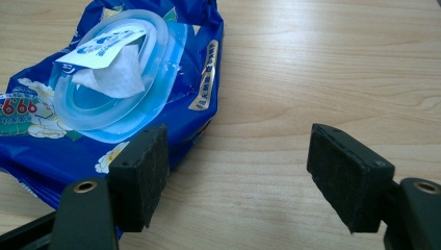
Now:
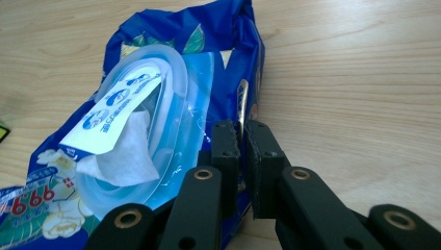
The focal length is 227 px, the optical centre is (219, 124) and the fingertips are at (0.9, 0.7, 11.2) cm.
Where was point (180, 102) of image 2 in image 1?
[161, 48]
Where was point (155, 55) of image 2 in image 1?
[139, 17]
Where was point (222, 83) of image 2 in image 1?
[193, 43]
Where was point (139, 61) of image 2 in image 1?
[124, 21]
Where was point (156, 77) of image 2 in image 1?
[140, 32]
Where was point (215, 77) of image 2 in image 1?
[188, 38]
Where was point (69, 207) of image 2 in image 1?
[49, 124]
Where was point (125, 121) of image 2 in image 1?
[119, 50]
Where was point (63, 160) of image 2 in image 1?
[40, 90]
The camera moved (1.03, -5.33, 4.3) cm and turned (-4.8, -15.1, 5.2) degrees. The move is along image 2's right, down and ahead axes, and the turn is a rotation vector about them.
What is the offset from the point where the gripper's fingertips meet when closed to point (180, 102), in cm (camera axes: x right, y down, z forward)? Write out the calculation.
Same point in image 1: (161, 48)
Lens distortion: small
With the camera's turn undone = (161, 48) rotated by (4.8, 15.1, -5.2) degrees = (214, 32)
Shift in y = 32 − 102 = -70 px
Pixels from centre = 32 − 124 = -92 px
Depth = (focal length × move down − pixels from centre × move ahead) ÷ shift = (227 × (-5.33) − (-92) × 4.3) ÷ (-70) = (-1209.91 − (-395.6)) ÷ (-70) = -814.31 ÷ (-70) = 11.6 cm
Right of the camera = (x − centre x) × depth ÷ focal length = (180 − 219) × 11.6 ÷ 227 = -2.0 cm
Down from the camera = (y − centre y) × depth ÷ focal length = (102 − 124) × 11.6 ÷ 227 = -1.1 cm
From the fingertips = (right, down, depth) − fingertips = (-2.0, -1.1, 11.6) − (0.9, 0.7, 11.2) = (-2.9, -1.8, 0.4) cm
Between the fingers? maybe
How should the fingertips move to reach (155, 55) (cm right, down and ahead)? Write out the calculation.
Same point in image 1: (139, 17)
Lens distortion: small
With the camera's turn undone = (139, 17) rotated by (4.8, 15.1, -5.2) degrees = (190, 5)
Shift in y = 5 − 55 = -50 px
Pixels from centre = 5 − 124 = -119 px
Depth = (focal length × move down − pixels from centre × move ahead) ÷ shift = (227 × (-5.33) − (-119) × 4.3) ÷ (-50) = (-1209.91 − (-511.7)) ÷ (-50) = -698.21 ÷ (-50) = 14.0 cm
Right of the camera = (x − centre x) × depth ÷ focal length = (155 − 219) × 14.0 ÷ 227 = -3.9 cm
Down from the camera = (y − centre y) × depth ÷ focal length = (55 − 124) × 14.0 ÷ 227 = -4.3 cm
From the fingertips = (right, down, depth) − fingertips = (-3.9, -4.3, 14.0) − (0.9, 0.7, 11.2) = (-4.8, -5.0, 2.8) cm
Between the fingers? no
